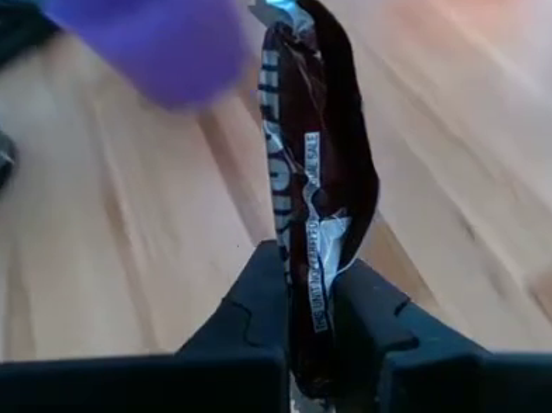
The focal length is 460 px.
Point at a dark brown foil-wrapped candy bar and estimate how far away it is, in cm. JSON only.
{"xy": [325, 183], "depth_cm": 8.5}
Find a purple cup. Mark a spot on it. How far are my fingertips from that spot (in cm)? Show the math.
Where the fingertips would meet: at (314, 262), depth ≈ 10.9 cm
Purple cup: at (153, 17), depth ≈ 31.1 cm
Forward = object depth − fingertip depth = 31.1 − 10.9 = 20.2 cm
Right of the fingertips ≈ -9.0 cm
Down from the fingertips ≈ -13.3 cm
Total distance = √(forward² + right² + down²) = √(20.2² + (-9.0)² + (-13.3)²) = 25.8 cm
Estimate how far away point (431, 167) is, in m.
0.313
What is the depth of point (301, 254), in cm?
8.5
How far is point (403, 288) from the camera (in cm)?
28.2
